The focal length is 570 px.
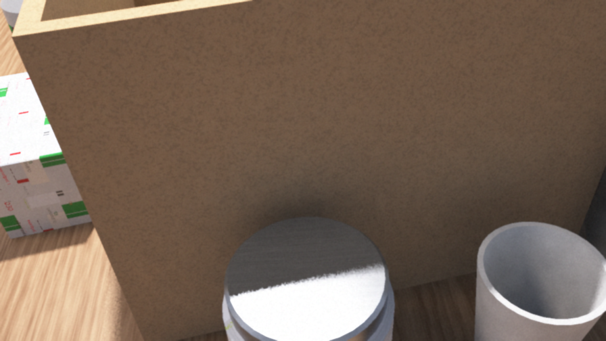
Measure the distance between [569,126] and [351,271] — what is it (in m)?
0.16

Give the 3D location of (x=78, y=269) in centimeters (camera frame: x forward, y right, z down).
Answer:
(41.5, -16.5, 7.3)

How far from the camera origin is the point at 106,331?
1.228ft

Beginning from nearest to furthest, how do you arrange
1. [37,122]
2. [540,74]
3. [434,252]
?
[540,74] < [434,252] < [37,122]

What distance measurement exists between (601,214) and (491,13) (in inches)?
7.64

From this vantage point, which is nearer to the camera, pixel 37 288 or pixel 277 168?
pixel 277 168

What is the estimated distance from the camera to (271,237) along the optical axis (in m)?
0.29

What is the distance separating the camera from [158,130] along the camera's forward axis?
0.26 metres

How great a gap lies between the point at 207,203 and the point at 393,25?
13.0 centimetres

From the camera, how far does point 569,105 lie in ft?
1.02

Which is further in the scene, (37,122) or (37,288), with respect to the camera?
(37,122)

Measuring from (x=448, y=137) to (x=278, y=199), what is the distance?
0.320 feet

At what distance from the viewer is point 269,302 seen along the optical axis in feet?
0.84

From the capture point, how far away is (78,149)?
0.26m

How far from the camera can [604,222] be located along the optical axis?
1.221 ft

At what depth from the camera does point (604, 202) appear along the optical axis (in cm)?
37.9

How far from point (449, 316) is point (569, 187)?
0.11 metres

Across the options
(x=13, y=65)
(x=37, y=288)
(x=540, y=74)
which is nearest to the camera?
(x=540, y=74)

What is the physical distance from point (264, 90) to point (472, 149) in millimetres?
128

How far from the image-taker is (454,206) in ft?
1.13

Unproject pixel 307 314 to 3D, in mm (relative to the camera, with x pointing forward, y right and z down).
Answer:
(250, 2, 63)

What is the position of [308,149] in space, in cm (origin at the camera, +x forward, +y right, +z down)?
(28.8, 0.3, -1.0)
